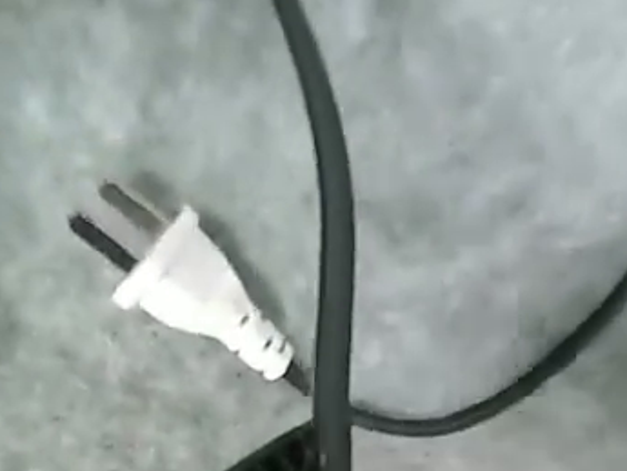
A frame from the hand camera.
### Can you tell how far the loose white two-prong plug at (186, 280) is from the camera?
17.7 cm

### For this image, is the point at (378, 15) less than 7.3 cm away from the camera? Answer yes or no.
no

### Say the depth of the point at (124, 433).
19.0 cm

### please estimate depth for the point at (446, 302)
18.2 cm

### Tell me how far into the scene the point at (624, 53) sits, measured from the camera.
17.3 cm

